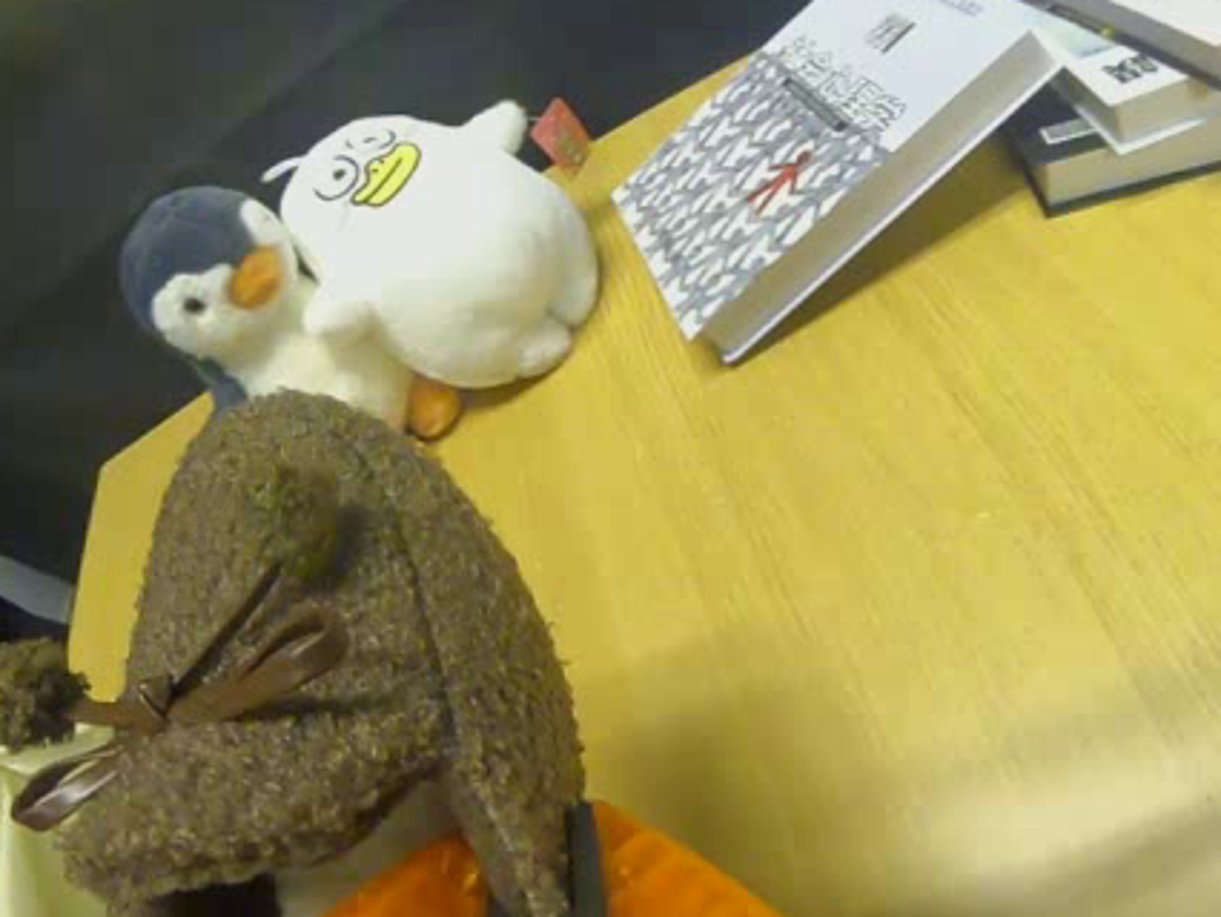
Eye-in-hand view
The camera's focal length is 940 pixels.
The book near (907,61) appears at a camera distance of 40 cm.
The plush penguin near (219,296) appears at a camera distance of 46 cm.
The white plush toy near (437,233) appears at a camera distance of 48 cm.
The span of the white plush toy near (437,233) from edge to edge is 15 cm.
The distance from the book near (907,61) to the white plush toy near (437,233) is 26 cm.
